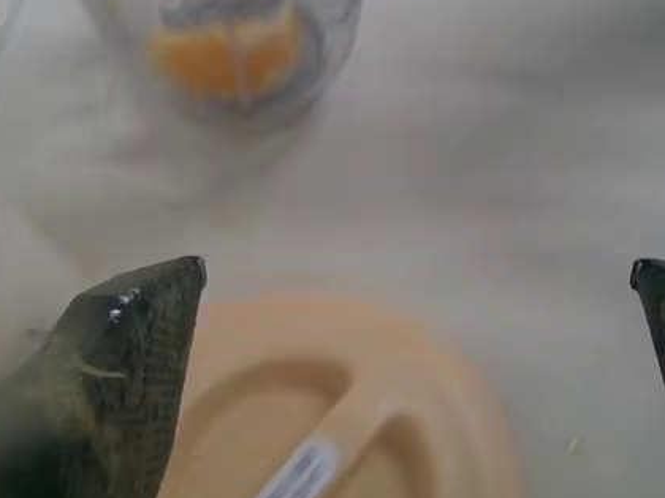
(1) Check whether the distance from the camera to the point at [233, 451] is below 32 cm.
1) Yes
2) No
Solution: 1) Yes
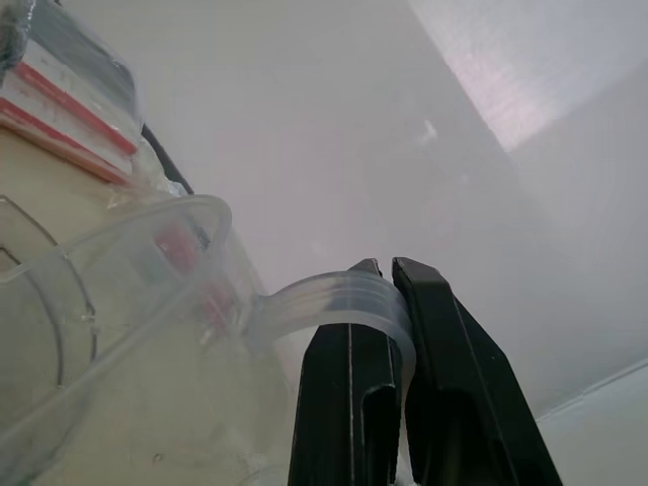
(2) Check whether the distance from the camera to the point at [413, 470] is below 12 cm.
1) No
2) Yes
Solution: 2) Yes
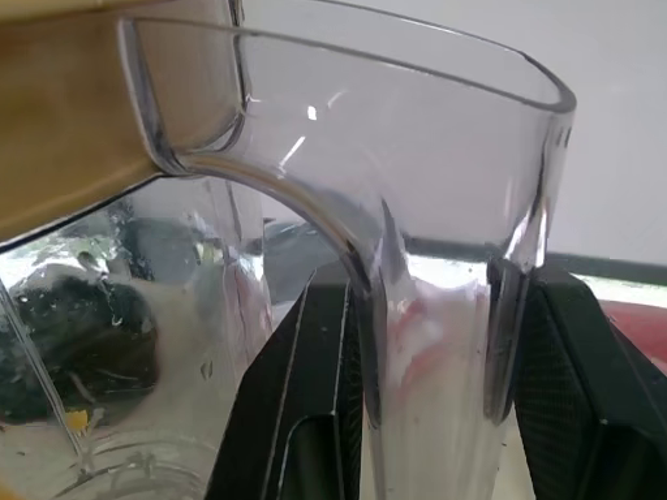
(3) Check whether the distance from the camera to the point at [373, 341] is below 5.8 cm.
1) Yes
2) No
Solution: 2) No
